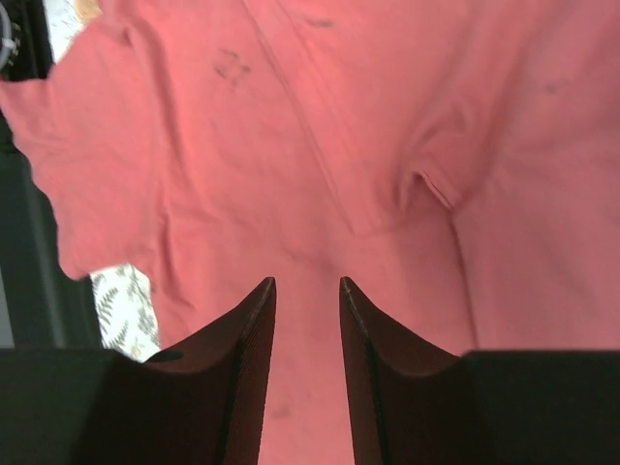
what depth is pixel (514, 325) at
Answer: 0.214 m
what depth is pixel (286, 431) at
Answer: 0.273 m
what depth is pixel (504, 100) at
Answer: 0.208 m
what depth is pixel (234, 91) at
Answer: 0.268 m
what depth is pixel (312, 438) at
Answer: 0.266 m
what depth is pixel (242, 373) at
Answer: 0.081 m
